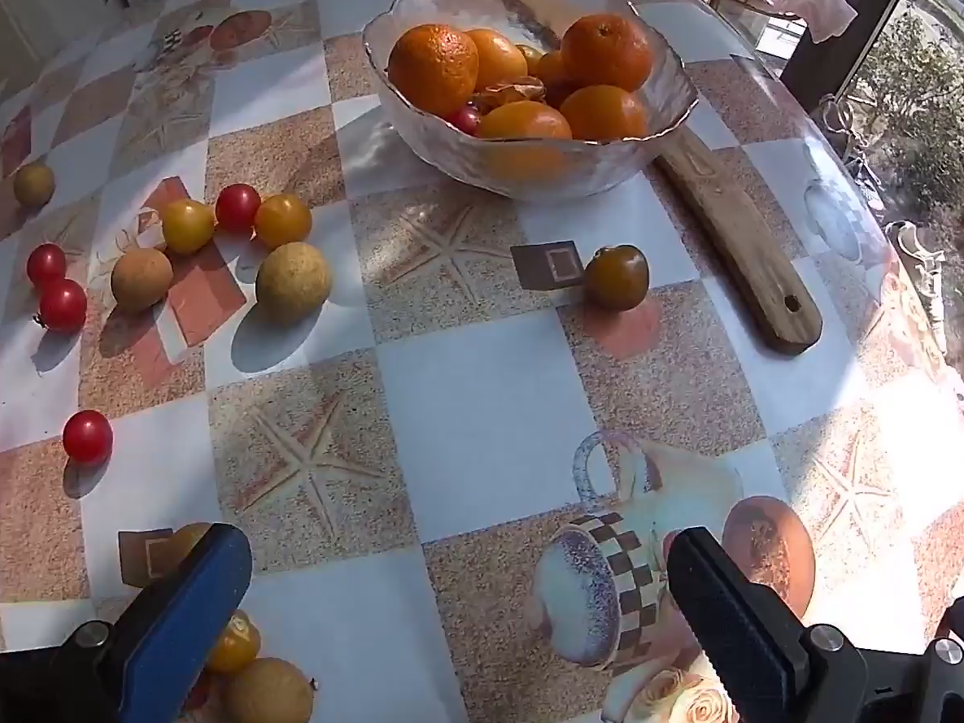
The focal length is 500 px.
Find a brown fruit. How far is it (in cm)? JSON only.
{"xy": [616, 277], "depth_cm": 16.6}
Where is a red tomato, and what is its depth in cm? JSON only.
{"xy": [87, 436], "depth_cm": 14.5}
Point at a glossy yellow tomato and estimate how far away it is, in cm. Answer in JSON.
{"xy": [237, 648], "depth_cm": 12.1}
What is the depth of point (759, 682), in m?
0.060
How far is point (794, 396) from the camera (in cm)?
16.3
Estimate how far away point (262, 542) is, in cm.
14.5
